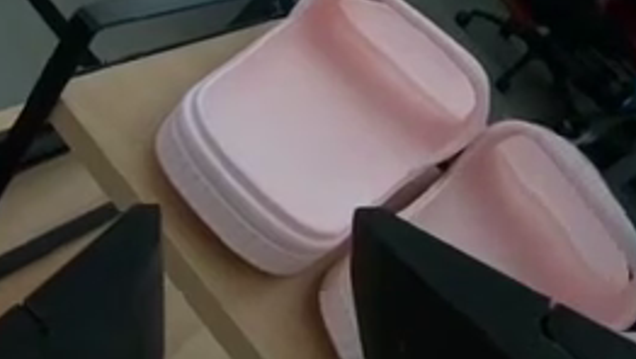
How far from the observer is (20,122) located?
28.2 centimetres

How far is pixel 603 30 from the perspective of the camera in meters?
4.025

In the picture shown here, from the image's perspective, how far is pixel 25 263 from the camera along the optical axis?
0.399 m

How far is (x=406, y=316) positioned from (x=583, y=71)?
4.093m

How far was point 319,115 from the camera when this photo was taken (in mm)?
325

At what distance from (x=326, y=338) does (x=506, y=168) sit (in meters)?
0.132

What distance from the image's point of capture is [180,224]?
0.904ft

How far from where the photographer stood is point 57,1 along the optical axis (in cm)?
206.5

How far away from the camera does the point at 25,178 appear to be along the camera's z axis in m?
0.433

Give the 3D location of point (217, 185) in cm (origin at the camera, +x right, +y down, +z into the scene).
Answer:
(-3.5, 0.2, 26.6)

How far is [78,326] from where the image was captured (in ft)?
0.228

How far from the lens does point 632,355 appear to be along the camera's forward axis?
0.072m

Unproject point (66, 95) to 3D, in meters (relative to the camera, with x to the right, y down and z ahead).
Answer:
(-0.091, -0.030, 0.274)

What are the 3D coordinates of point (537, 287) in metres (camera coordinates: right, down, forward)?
(0.090, 0.045, 0.355)

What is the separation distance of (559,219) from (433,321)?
0.970 ft
